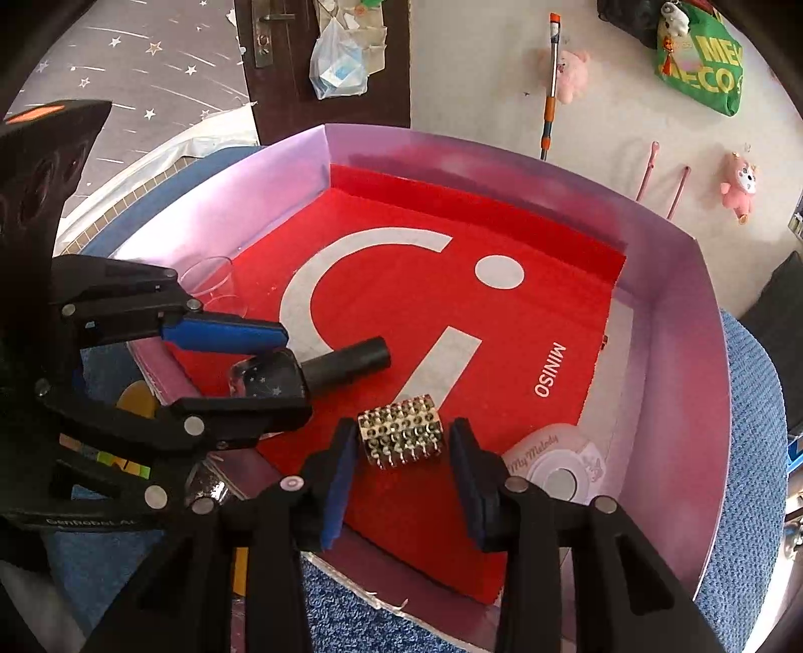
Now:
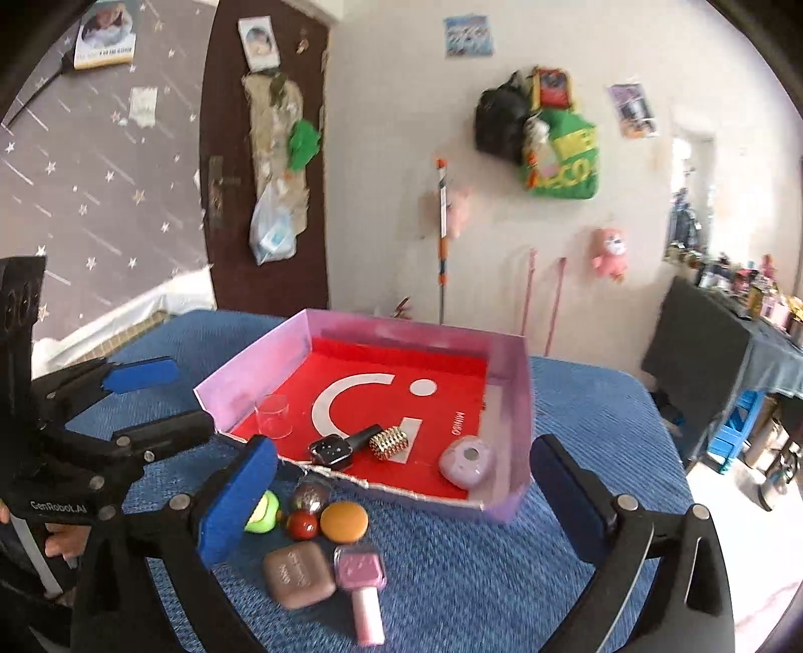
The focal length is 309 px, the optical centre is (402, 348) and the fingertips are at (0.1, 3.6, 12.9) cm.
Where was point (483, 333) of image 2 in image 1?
[620, 200]
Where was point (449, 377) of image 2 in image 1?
[550, 265]
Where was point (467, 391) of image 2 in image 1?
[578, 301]
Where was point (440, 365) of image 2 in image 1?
[537, 238]
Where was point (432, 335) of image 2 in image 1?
[534, 182]
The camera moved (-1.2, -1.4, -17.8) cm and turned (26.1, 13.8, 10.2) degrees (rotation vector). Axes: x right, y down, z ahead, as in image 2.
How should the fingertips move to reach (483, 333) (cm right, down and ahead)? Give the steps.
Same point in image 1: (620, 200)
Lens distortion: too large to triangulate
Depth: about 37.0 cm
Right of the camera: about 9.9 cm
Down from the camera: about -1.8 cm
From the fingertips = (right, down, depth) - fingertips = (9.9, -1.8, 37.0) - (0.1, 3.6, 12.9) = (9.8, -5.4, 24.1) cm
Would the fingertips close on that exact spot? no
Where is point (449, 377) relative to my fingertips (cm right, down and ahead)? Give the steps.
Same point in image 1: (550, 265)
Lens distortion: too large to triangulate
Depth: about 38.7 cm
Right of the camera = (x - centre x) * depth / focal length = (449 - 402) * 38.7 / 309 = 5.9 cm
Down from the camera = (y - centre y) * depth / focal length = (377 - 348) * 38.7 / 309 = 3.6 cm
From the fingertips = (right, down, depth) - fingertips = (5.9, 3.6, 38.7) - (0.1, 3.6, 12.9) = (5.8, 0.0, 25.8) cm
Would the fingertips close on that exact spot? no
